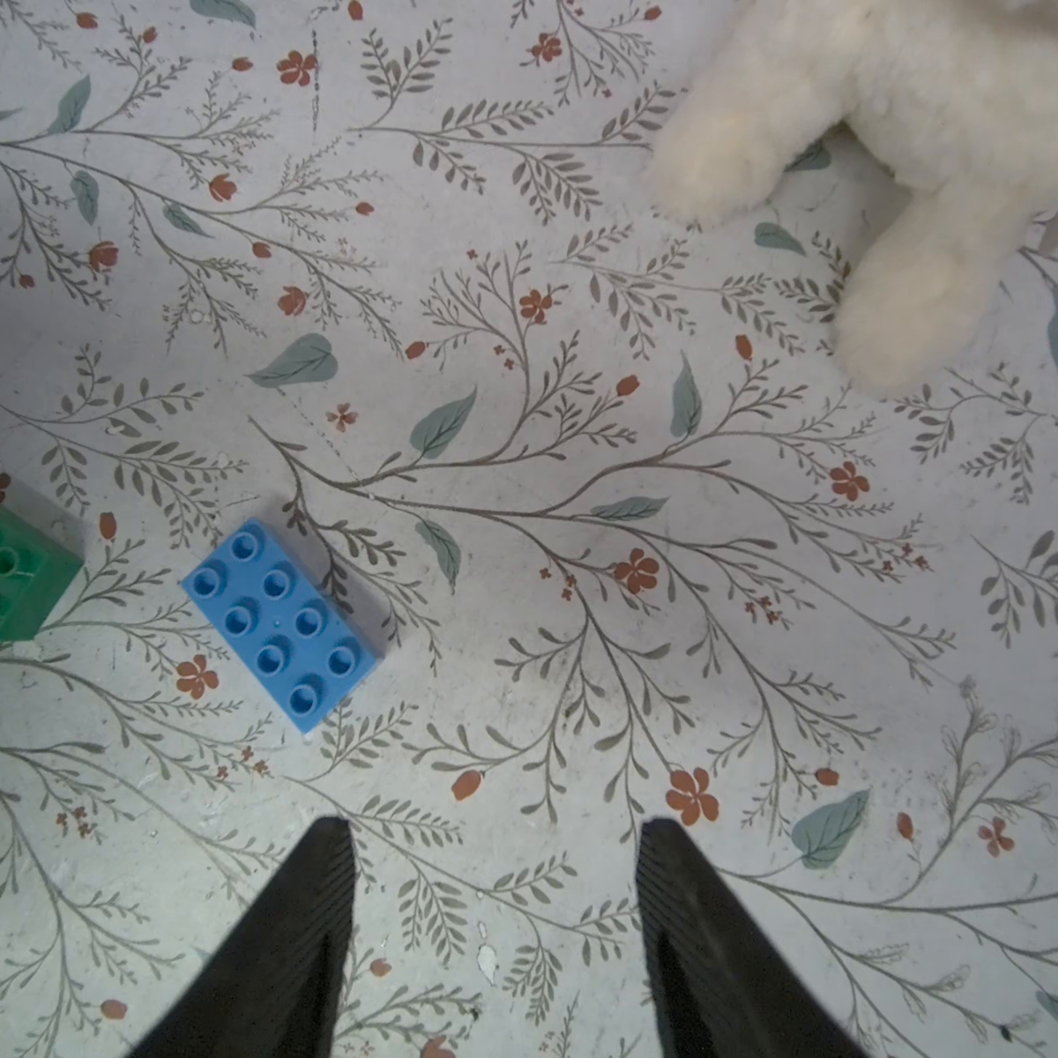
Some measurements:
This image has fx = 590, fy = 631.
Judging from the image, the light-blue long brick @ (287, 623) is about 0.064 m long.
